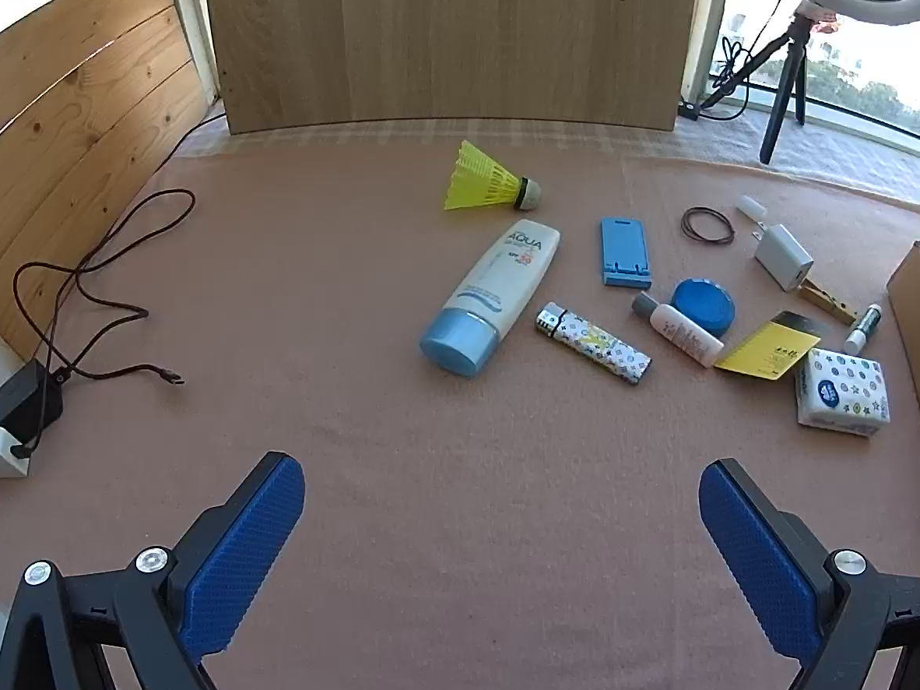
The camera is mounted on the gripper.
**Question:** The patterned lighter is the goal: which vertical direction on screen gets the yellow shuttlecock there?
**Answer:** down

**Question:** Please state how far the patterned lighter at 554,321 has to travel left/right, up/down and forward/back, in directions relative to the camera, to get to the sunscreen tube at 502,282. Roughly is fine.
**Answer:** left by 35 millimeters, up by 26 millimeters, back by 2 millimeters

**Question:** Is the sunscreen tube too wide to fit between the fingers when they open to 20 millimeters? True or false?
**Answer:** true

